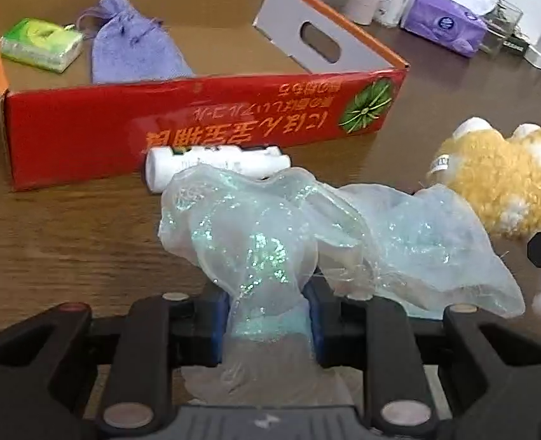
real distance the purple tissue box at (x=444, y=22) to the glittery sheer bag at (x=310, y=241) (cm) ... 70.7
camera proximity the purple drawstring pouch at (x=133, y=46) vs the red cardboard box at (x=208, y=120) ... red cardboard box
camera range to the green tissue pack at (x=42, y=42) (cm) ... 35.0
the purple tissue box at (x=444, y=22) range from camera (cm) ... 70.3
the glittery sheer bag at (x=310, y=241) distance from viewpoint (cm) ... 14.2
